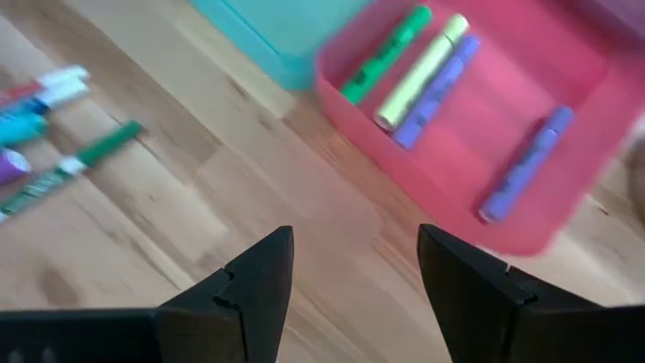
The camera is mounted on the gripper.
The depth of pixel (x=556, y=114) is 270mm.
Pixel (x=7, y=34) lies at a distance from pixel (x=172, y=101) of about 138mm.
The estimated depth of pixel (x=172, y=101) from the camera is 258mm.
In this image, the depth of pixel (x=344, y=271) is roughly 247mm.
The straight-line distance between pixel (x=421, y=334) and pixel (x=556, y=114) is 211mm.
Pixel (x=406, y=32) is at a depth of 268mm.
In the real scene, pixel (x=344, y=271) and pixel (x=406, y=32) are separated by 199mm, point to point.
